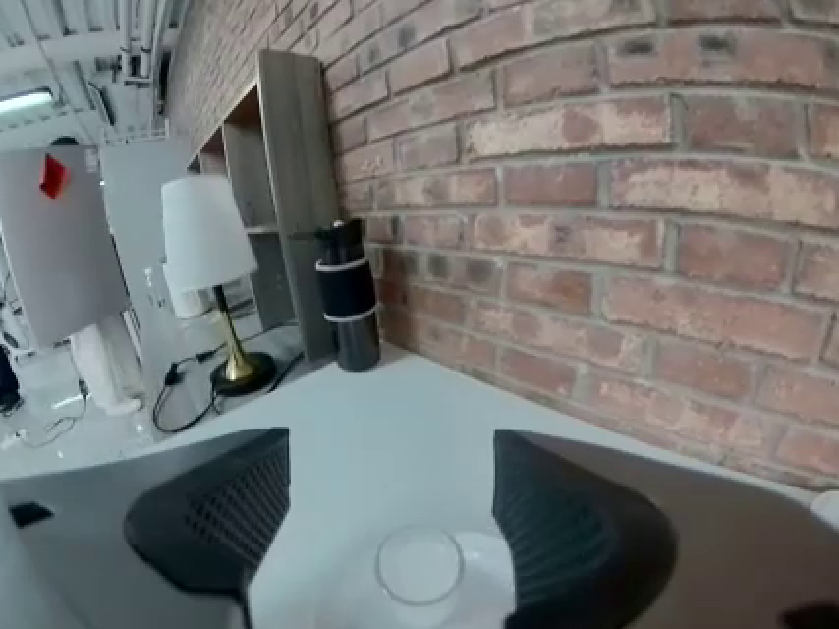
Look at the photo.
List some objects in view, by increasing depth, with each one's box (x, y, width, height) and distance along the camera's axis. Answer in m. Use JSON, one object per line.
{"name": "table lamp", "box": [161, 175, 114, 222], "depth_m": 0.426}
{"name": "black cylindrical bottle", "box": [316, 220, 65, 152], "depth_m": 0.451}
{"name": "wooden shelf", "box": [189, 51, 149, 311], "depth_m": 0.478}

